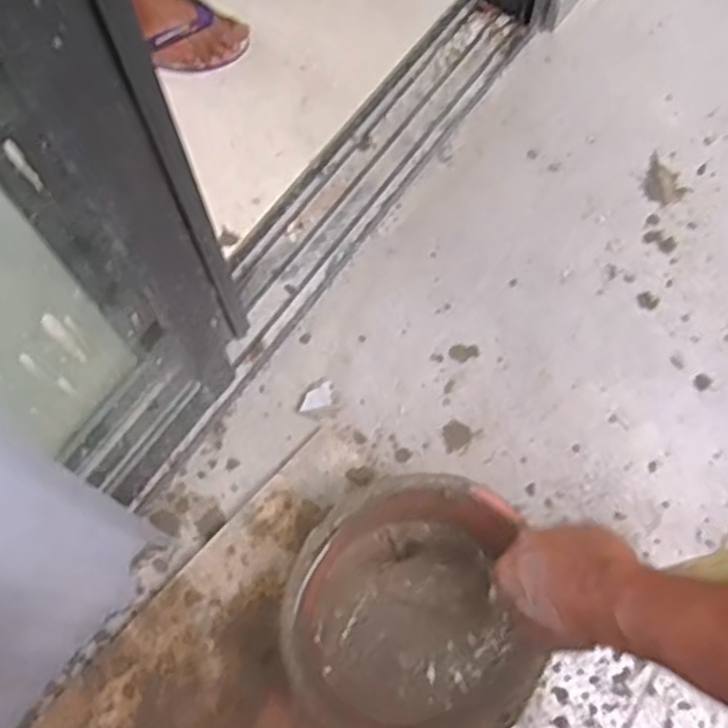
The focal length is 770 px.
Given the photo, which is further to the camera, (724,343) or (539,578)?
(724,343)

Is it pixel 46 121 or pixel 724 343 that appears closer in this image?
pixel 46 121

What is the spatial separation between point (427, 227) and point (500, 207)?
111 millimetres

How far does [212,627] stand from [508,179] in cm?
70.2

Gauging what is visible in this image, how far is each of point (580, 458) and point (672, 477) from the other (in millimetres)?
110

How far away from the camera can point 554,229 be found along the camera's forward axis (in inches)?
41.13

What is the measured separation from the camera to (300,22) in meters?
1.097

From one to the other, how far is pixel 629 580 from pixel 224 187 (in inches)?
27.64

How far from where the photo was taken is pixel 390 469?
92.3cm

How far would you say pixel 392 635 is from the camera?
733mm

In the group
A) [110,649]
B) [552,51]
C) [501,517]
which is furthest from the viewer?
[552,51]

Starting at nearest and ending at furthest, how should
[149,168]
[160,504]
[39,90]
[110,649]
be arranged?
1. [39,90]
2. [149,168]
3. [110,649]
4. [160,504]

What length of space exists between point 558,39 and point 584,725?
93.9cm

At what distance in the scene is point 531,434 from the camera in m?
0.942

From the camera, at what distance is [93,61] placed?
17.55 inches

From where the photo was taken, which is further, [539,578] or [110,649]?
[110,649]

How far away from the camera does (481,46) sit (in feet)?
3.684

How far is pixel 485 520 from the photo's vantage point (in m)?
0.738

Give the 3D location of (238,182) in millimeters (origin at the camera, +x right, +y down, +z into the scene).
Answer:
(-164, -237, 991)

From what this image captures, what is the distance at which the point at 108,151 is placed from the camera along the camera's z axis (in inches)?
19.60

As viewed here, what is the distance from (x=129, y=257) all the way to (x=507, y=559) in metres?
0.377

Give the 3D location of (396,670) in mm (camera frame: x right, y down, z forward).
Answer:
(31, 287, 724)

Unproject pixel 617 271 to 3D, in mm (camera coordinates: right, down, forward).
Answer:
(337, -123, 1017)
